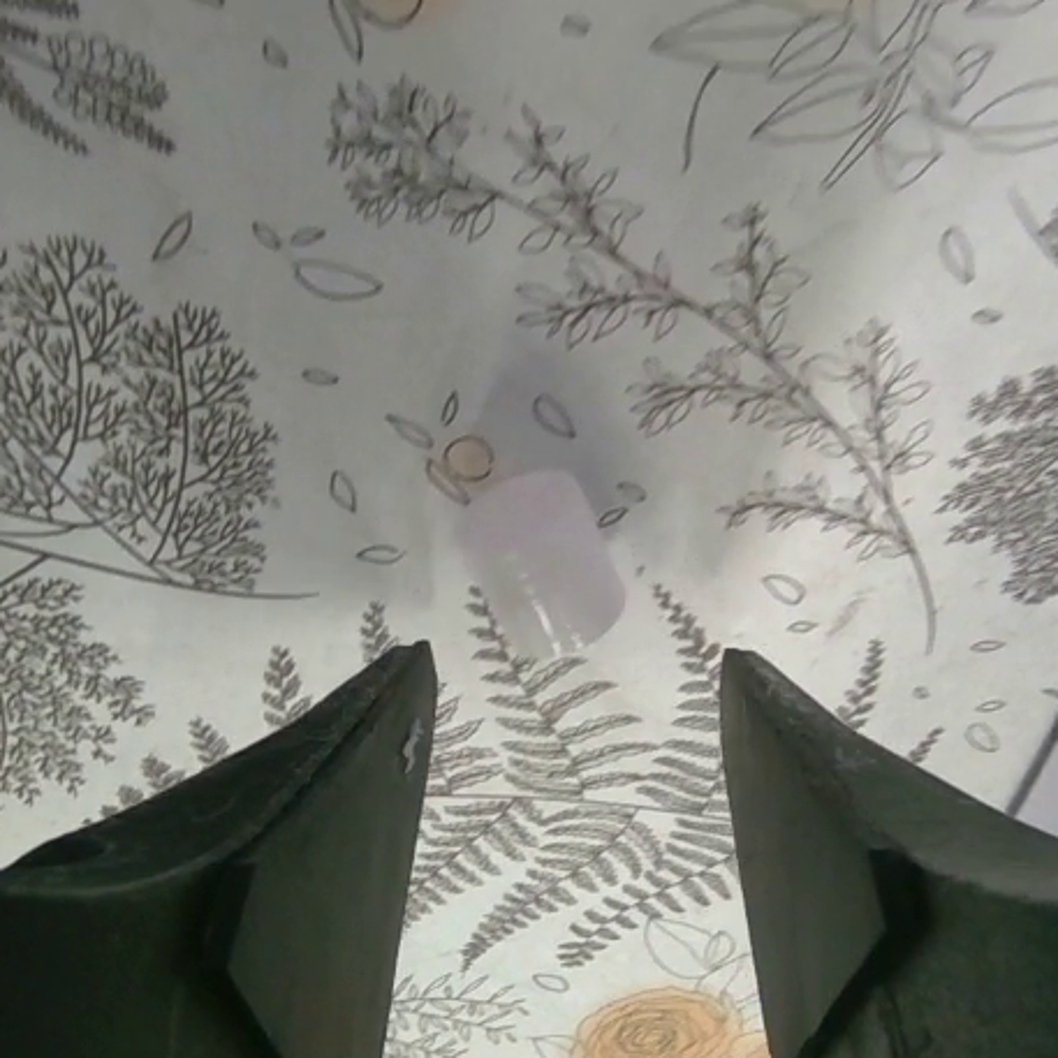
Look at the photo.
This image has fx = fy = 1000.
To fit around the small white cap located at x=533, y=542, the fingers should spread 0.021m.
The small white cap located at x=533, y=542 lies at roughly 0.158m from the camera.
